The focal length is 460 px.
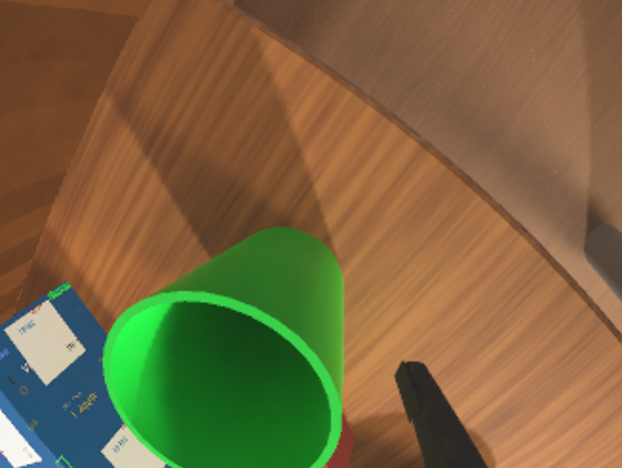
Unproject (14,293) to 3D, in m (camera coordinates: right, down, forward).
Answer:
(-0.549, 0.113, 0.722)

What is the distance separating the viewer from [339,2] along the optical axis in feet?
2.47

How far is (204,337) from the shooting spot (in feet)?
0.62

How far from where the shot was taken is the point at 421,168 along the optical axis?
0.19 meters

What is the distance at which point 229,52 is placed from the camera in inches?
7.27

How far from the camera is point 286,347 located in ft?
0.69

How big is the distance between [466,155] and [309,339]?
0.76 m

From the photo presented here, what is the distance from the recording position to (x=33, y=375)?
191mm

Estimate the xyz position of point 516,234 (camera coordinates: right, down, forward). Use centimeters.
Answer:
(9.0, 0.0, 18.8)

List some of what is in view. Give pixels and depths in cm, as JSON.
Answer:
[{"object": "cup", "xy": [234, 368], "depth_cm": 19.3}, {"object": "box", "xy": [80, 449], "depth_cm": 19.3}]

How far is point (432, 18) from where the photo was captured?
0.73 metres

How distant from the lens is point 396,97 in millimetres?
794
